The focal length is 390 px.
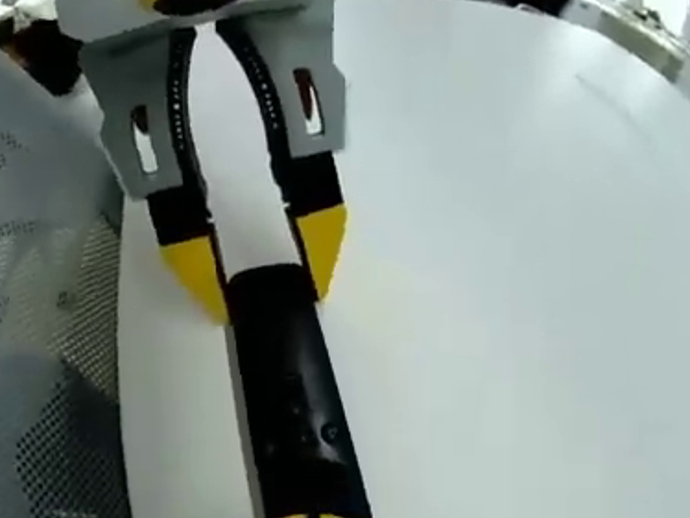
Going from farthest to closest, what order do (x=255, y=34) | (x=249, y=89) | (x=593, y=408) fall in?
(x=249, y=89), (x=593, y=408), (x=255, y=34)

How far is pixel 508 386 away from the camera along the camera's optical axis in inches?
6.21

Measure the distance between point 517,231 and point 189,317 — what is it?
192mm

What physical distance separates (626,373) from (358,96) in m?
0.290

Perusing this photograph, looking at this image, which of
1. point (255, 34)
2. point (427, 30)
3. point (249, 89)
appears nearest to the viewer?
point (255, 34)

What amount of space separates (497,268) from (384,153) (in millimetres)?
113

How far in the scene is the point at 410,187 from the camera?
0.241 metres

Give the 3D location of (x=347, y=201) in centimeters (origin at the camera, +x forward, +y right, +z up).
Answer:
(22.9, 0.2, 3.4)

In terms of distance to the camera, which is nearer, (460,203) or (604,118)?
(460,203)

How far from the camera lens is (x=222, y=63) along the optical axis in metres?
0.386

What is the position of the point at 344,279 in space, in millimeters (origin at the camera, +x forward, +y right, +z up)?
(192, 0, -10)

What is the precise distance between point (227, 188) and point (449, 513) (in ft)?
0.705

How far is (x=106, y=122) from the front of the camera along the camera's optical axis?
11.4cm

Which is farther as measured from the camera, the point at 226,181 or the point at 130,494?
the point at 226,181

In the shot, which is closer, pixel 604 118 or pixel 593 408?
pixel 593 408

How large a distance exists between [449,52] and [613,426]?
0.442 meters

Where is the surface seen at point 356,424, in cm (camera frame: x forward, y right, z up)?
(14.5, 0.6, -6.6)

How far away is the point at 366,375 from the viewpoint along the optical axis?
15.9 centimetres

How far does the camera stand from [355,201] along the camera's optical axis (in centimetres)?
22.9

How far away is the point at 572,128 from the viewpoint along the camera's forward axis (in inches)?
12.94

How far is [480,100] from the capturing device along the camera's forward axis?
338 millimetres

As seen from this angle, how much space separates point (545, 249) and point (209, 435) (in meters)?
0.208

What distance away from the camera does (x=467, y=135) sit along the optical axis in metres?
0.290
